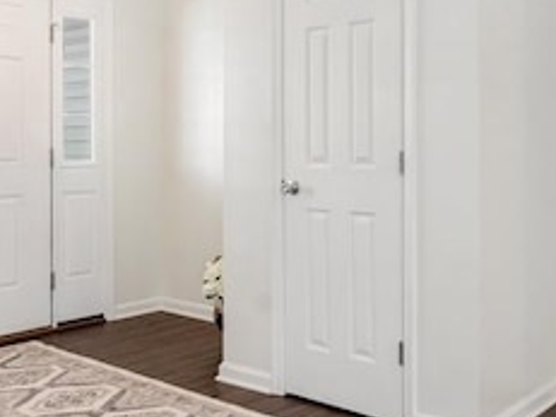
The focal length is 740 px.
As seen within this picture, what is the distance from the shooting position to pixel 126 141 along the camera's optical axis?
5.21 metres

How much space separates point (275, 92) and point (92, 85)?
2.07 metres

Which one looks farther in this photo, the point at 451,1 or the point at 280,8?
the point at 280,8

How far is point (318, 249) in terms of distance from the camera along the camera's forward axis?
3249mm

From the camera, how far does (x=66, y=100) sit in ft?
16.3

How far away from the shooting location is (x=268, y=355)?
3.50m

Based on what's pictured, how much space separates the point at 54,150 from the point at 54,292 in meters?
0.88

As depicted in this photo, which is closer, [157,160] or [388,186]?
[388,186]

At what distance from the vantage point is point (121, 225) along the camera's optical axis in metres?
5.24

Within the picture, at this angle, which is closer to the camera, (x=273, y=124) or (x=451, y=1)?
(x=451, y=1)

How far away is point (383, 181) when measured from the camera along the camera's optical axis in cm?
296

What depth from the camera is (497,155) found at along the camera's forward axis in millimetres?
2761

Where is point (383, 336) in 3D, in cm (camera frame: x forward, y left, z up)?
(301, -44, -51)

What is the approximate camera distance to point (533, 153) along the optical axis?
297 cm

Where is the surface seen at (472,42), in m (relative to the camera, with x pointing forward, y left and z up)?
(2.64, -0.73, 0.62)

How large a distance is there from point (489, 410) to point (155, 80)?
137 inches

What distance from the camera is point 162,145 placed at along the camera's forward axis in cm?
542

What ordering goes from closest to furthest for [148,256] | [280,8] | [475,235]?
[475,235], [280,8], [148,256]

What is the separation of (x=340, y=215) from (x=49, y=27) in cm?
262

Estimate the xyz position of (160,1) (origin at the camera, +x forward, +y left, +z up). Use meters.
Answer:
(5.32, 0.79, 1.46)

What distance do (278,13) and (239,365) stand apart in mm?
1650

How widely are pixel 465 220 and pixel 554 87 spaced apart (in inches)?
33.9

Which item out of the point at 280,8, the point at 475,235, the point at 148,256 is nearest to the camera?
the point at 475,235
